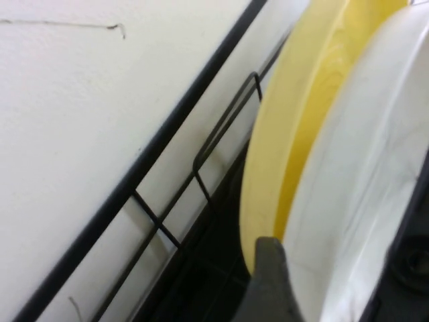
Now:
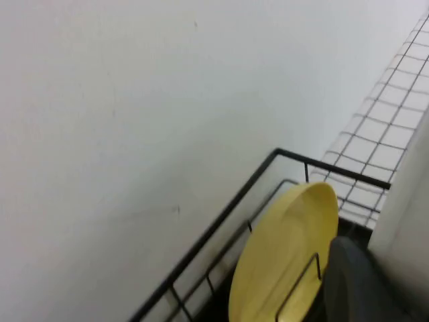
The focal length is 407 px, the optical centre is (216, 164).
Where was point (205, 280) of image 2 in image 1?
[193, 180]
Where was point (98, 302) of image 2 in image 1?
out of view
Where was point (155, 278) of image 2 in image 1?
[97, 176]
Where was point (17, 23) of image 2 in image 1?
out of view
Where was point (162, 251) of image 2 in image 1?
[102, 124]
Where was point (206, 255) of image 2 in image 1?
[190, 138]
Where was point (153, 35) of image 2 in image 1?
out of view
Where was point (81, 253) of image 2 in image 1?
out of view
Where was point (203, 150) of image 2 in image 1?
out of view
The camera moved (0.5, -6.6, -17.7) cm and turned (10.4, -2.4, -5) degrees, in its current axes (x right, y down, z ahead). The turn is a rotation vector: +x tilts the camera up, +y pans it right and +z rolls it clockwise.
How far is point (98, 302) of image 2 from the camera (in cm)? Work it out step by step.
Match in image 1: out of view, so can't triangulate
Depth by eye: about 32.7 cm
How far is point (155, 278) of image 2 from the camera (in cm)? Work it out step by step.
Match in image 1: (97, 176)
Lens distortion: small
With the camera's turn undone = (97, 176) rotated by (-10.4, 2.4, 5) degrees = (109, 241)
Parallax in x = 109 - 155 = -46 px
Pixels from centre = 109 - 216 = -107 px
Depth = (focal length * move right - pixels from centre * move ahead) / parallax = (407 * 0.5 - (-107) * (-17.7)) / (-46) = (203.5 - 1893.9) / (-46) = -1690.4 / (-46) = 36.7 cm
